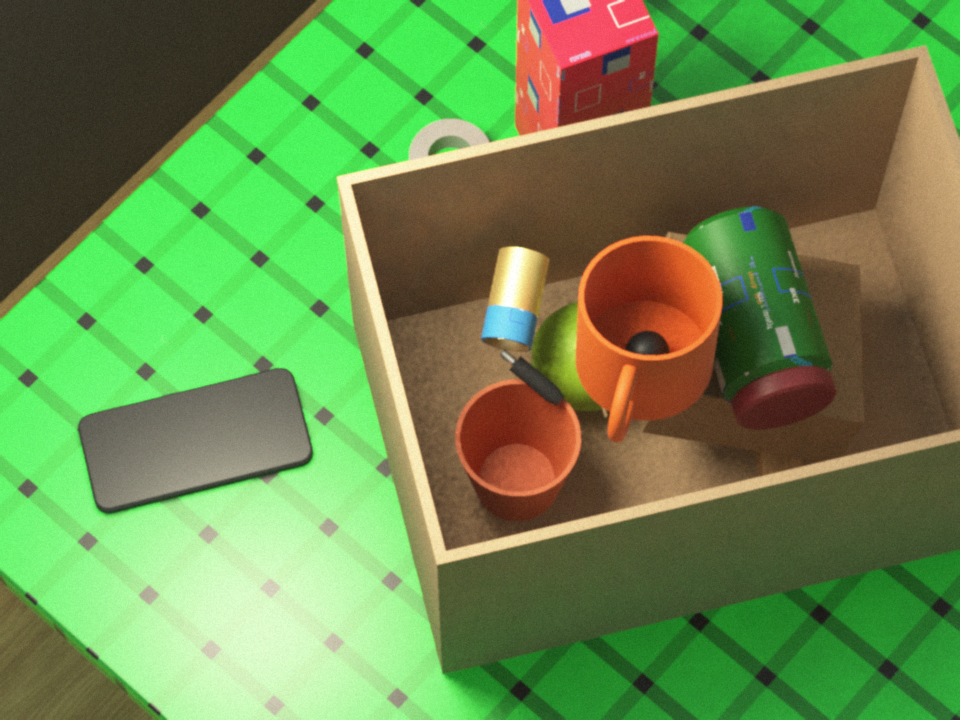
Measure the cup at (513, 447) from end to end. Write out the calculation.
Actual span ≈ 8.2 cm
Endpoints: (487, 509), (536, 394)
Span in pixels = √((536 − 487)² + (509 − 394)²) = 125 px
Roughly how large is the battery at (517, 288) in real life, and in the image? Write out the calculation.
Actual span ≈ 6.5 cm
Endpoints: (505, 349), (525, 249)
Span in pixels = √((525 − 505)² + (349 − 249)²) = 102 px
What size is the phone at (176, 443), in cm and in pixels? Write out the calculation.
Actual span ≈ 14.9 cm
Endpoints: (86, 466), (303, 413)
Span in pixels = √((303 − 86)² + (466 − 413)²) = 223 px
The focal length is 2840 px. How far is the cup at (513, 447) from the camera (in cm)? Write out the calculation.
Depth = focal length × actual span ÷ span in pixels = 2840 × 8.2 ÷ 125 = 186.3 cm
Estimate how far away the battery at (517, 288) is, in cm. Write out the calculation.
Depth = focal length × actual span ÷ span in pixels = 2840 × 6.5 ÷ 102 = 181.0 cm
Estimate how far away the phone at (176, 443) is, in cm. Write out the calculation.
Depth = focal length × actual span ÷ span in pixels = 2840 × 14.9 ÷ 223 = 189.8 cm
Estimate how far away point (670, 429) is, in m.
1.851
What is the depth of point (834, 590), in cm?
187.9
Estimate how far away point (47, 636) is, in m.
2.501
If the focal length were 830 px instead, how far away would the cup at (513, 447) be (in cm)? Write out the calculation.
Depth = focal length × actual span ÷ span in pixels = 830 × 8.2 ÷ 125 = 54.4 cm
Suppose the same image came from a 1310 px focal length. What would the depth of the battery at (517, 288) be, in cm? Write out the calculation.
Depth = focal length × actual span ÷ span in pixels = 1310 × 6.5 ÷ 102 = 83.5 cm
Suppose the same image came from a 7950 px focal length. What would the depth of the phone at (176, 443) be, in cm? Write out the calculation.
Depth = focal length × actual span ÷ span in pixels = 7950 × 14.9 ÷ 223 = 531.2 cm
